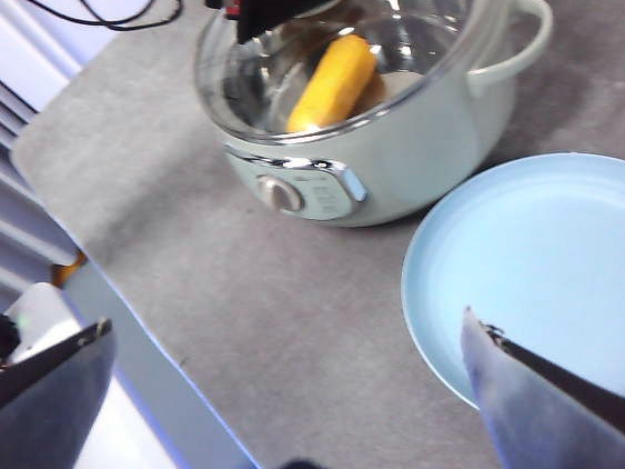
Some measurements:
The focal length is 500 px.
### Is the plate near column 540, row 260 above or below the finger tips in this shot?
above

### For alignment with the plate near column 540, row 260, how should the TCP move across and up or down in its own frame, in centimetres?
right: 17.7 centimetres, then down: 7.3 centimetres

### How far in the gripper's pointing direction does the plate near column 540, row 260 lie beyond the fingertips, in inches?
around 8.3 inches

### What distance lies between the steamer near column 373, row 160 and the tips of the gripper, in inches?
around 9.0 inches

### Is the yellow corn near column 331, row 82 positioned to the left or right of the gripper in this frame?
right

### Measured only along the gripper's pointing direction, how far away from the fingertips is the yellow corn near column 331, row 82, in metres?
around 0.320 metres

